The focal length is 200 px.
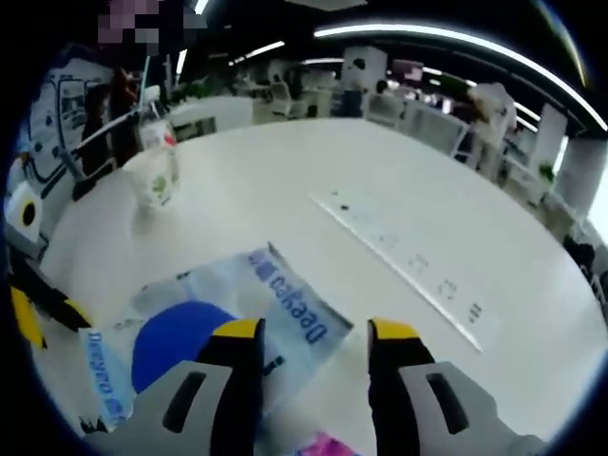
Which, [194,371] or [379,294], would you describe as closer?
[194,371]

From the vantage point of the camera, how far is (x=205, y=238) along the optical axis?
19.3 cm

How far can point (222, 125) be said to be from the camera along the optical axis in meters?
1.573

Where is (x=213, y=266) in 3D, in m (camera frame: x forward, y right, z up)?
(0.151, -0.084, -0.029)

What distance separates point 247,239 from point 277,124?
543 mm

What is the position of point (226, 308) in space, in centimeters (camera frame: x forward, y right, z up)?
(12.8, -6.3, -5.5)

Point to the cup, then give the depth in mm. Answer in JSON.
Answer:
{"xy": [153, 176], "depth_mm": 181}

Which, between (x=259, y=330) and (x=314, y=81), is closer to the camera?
(x=259, y=330)

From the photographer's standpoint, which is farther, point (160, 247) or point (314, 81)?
point (314, 81)

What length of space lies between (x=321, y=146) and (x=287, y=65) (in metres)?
5.223

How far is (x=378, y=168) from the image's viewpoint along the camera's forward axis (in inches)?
14.34

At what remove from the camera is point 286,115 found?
8.571ft

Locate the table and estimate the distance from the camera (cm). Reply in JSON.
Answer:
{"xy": [380, 161], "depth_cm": 39.4}

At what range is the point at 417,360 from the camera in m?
0.061

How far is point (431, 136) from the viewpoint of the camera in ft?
3.515

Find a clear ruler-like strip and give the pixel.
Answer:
(400, 256)

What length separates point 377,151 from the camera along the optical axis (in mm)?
446

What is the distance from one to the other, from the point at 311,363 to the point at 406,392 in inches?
3.16

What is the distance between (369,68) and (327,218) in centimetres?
383.4

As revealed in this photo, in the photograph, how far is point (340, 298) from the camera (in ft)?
0.516
